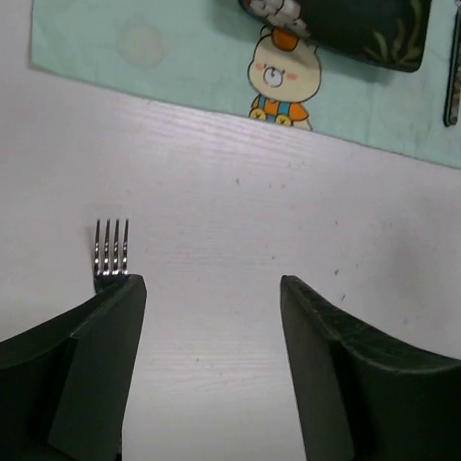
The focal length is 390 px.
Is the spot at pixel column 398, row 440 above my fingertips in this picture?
no

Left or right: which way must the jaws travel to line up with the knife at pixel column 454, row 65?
right

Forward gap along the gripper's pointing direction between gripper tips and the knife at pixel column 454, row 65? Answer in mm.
309

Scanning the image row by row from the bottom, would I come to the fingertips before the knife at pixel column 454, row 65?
yes

